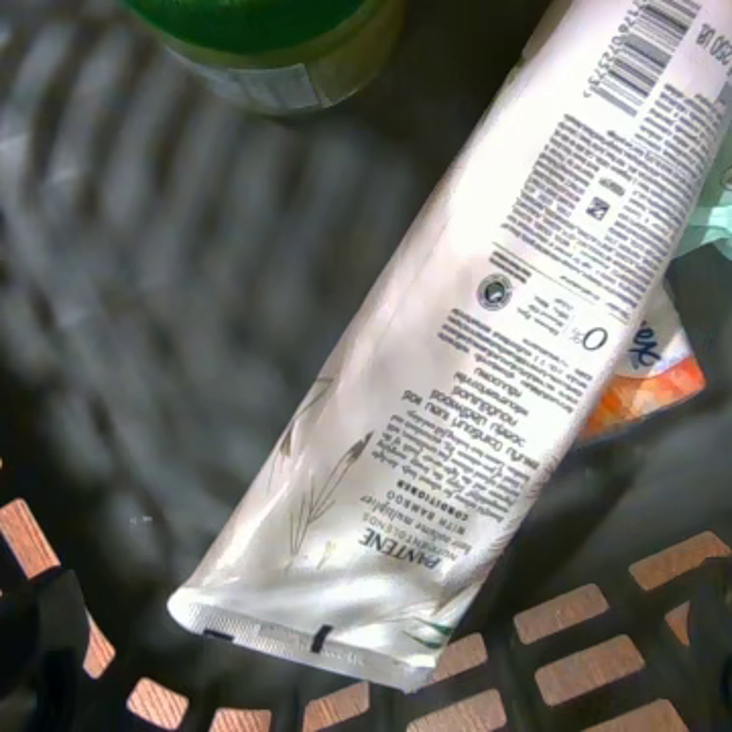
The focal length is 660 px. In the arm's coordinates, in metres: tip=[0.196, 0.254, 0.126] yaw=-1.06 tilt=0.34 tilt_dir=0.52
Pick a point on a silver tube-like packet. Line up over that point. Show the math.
Silver tube-like packet: pixel (428, 436)
Spot straight below the gripper: (388, 489)
Error right in the picture ~ 0.009 m
Error up in the picture ~ 0.012 m
Picture right, in the arm's axes = (cos(yaw), sin(yaw)) = (cos(-1.06), sin(-1.06)) = (0.489, -0.872)
Picture up, in the arm's axes = (-sin(yaw), cos(yaw)) = (0.872, 0.489)
Move = error right * picture right + error up * picture up = 0.009 * (0.489, -0.872) + 0.012 * (0.872, 0.489) = (0.015, -0.002) m
New position = tip + move = (0.196, 0.254) + (0.015, -0.002) = (0.211, 0.252) m
Distance to move = sqrt(0.015**2 + (-0.002)**2) = 0.015 m
Lined up to begin with (within 0.02 m)? 0.015 < 0.02, so yes
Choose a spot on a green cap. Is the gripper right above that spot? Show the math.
Green cap: pixel (289, 29)
Spot straight below the gripper: (388, 489)
Error right in the picture ~ -0.020 m
Error up in the picture ~ 0.095 m
Picture right, in the arm's axes = (cos(yaw), sin(yaw)) = (cos(-1.06), sin(-1.06)) = (0.489, -0.872)
Picture up, in the arm's axes = (-sin(yaw), cos(yaw)) = (0.872, 0.489)
Move = error right * picture right + error up * picture up = -0.020 * (0.489, -0.872) + 0.095 * (0.872, 0.489) = (0.073, 0.064) m
New position = tip + move = (0.196, 0.254) + (0.073, 0.064) = (0.269, 0.318) m
Distance to move = sqrt(0.073**2 + 0.064**2) = 0.097 m
Lined up (within 0.02 m)? 0.097 >= 0.02, so no
